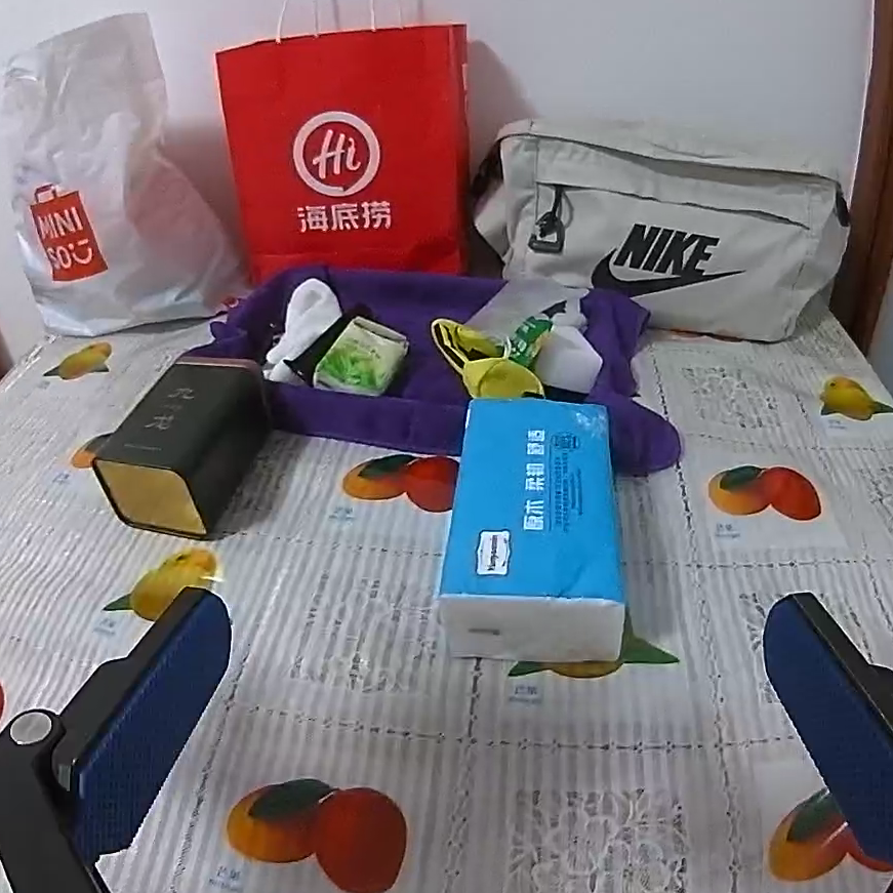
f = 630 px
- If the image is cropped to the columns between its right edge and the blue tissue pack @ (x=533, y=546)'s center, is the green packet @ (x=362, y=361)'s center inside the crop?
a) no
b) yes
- a
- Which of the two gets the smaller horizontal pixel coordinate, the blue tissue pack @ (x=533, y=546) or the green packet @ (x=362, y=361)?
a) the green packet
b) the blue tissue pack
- a
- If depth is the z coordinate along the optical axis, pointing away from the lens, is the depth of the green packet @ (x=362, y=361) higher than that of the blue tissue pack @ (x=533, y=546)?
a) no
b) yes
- b
